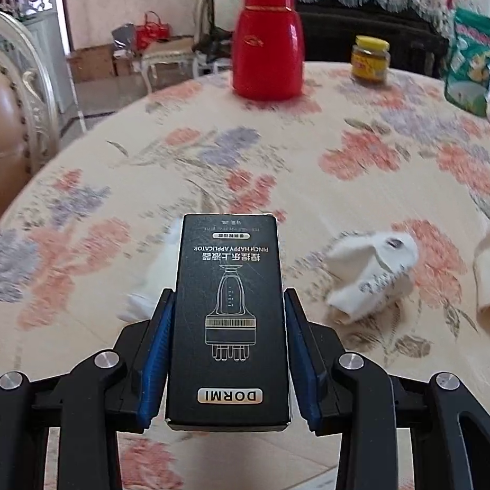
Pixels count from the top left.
Input: To place the green pouch at the black box located at <227, 382>, which direction across the image would it travel, left or right?
Output: Left
Input: Moving the green pouch so it sits at the black box located at <227, 382>: farther from the camera, or closer to the camera?
Output: Closer
Input: Relative to the photo, should the green pouch be pushed down or up so it arrives at the black box located at <227, 382>?
Output: Down
Input: Does the black box located at <227, 382> span more than 9 cm in width?
Output: No
